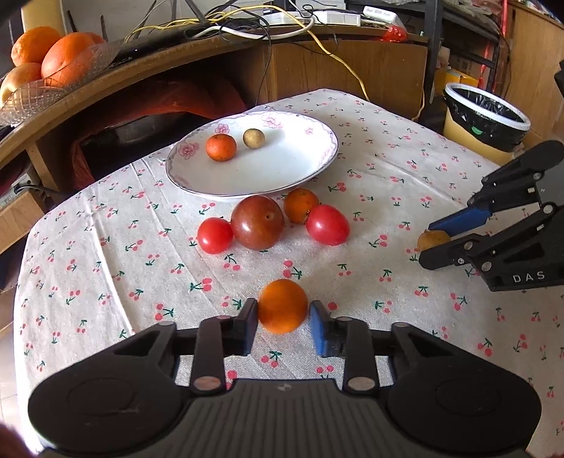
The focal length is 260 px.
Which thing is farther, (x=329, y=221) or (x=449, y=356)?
(x=329, y=221)

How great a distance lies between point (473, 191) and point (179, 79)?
1.648ft

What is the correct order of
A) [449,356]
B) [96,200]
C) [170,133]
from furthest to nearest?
1. [170,133]
2. [96,200]
3. [449,356]

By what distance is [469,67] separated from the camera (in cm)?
78.3

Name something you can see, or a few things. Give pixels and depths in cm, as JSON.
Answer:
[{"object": "small orange", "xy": [283, 305], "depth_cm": 13.7}, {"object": "cherry-print tablecloth", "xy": [106, 254], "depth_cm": 20.4}, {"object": "brownish fruit", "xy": [431, 240], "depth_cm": 17.9}, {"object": "white plate", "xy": [282, 169], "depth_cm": 26.5}]

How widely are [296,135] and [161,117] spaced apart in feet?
0.83

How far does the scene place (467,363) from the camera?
0.192 feet

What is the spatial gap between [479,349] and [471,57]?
4.339 ft

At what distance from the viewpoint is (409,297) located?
0.552 ft

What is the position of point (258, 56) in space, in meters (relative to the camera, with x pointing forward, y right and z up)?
(0.375, -0.045, 0.330)

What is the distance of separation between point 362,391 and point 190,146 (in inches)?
11.79

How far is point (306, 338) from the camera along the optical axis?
0.507 ft

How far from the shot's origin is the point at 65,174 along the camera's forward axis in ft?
0.98

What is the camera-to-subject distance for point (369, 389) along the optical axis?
0.188 ft

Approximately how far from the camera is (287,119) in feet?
1.00

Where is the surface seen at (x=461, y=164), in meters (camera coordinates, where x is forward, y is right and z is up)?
(0.266, 0.224, 0.101)

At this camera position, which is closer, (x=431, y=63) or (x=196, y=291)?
(x=196, y=291)

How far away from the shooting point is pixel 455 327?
147mm
